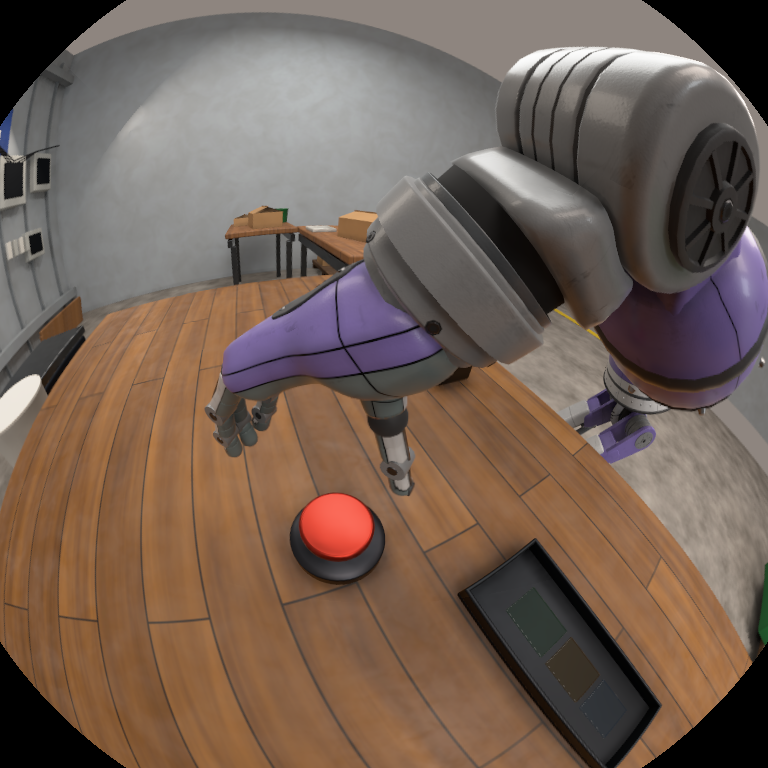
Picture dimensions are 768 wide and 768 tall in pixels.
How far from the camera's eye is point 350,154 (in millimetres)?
3266

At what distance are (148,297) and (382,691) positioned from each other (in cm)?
471.6

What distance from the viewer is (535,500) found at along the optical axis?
1.068ft

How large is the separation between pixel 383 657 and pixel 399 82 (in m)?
5.707

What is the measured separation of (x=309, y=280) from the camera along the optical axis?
0.945m

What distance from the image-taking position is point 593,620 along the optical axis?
0.162 meters

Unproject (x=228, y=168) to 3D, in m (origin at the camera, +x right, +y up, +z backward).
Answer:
(-2.178, 3.018, -2.645)

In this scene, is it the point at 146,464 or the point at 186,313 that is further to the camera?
the point at 186,313

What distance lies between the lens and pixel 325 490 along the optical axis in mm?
316

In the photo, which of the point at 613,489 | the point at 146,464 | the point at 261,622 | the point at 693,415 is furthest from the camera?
the point at 693,415

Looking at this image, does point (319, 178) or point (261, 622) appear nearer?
point (261, 622)

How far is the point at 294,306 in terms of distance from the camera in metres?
0.091

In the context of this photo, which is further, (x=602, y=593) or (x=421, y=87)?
(x=421, y=87)

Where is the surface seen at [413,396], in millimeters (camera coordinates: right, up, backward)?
(51, -22, -481)

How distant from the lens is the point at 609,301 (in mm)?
53

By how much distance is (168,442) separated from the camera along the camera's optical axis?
1.060ft

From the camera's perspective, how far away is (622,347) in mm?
93

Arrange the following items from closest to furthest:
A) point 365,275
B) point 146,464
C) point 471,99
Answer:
point 365,275 → point 146,464 → point 471,99

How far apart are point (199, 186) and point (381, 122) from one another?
9.631 ft

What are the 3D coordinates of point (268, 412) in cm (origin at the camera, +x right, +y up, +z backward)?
(-8.3, -2.0, -18.7)

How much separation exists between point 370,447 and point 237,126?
457.8 cm

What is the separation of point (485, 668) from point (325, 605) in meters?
0.174

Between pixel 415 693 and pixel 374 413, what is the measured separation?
266 millimetres
